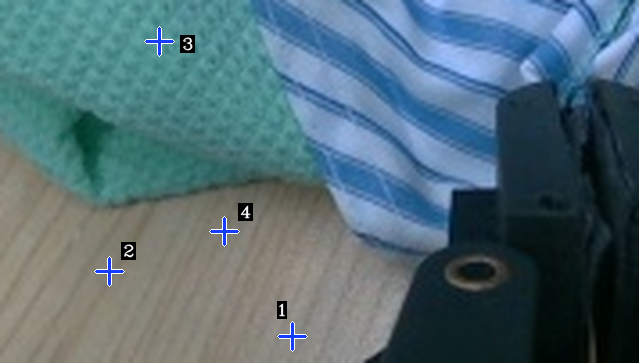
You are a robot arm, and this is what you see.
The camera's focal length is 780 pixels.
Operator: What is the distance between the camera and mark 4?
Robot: 5.3 inches
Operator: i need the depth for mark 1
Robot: 5.0 inches
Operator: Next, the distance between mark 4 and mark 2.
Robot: 0.8 inches
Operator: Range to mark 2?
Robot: 5.5 inches
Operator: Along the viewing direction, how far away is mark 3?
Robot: 4.6 inches
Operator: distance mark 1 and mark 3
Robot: 1.9 inches
